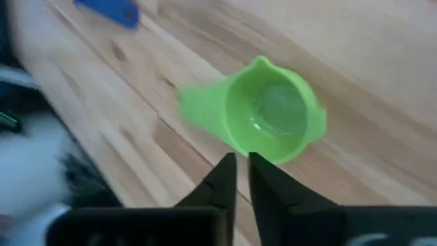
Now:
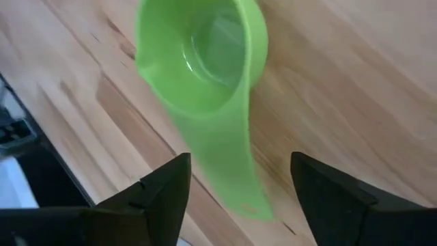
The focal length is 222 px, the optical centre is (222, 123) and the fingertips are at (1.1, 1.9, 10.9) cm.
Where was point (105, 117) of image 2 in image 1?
[160, 153]
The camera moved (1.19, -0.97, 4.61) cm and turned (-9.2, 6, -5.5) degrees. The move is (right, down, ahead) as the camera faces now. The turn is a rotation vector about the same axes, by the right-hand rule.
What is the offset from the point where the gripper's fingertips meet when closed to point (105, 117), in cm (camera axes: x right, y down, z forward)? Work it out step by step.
Match in image 1: (160, 153)
Lens distortion: small
Corrected for the turn = (160, 153) rotated by (9.2, -6, 5.5) degrees = (134, 110)
Shift in x = 134 − 105 = 29 px
Pixels from centre = 134 − 222 = -88 px
Depth = (focal length × move right − pixels from centre × move ahead) ÷ shift = (222 × 1.19 − (-88) × 4.61) ÷ 29 = (264.18 − (-405.68)) ÷ 29 = 669.86 ÷ 29 = 23.1 cm
Right of the camera = (x − centre x) × depth ÷ focal length = (105 − 222) × 23.1 ÷ 222 = -12.2 cm
Down from the camera = (y − centre y) × depth ÷ focal length = (117 − 123) × 23.1 ÷ 222 = -0.6 cm
From the fingertips = (right, down, depth) − fingertips = (-12.2, -0.6, 23.1) − (1.1, 1.9, 10.9) = (-13.3, -2.5, 12.2) cm
Is that point where the fingertips would close? no
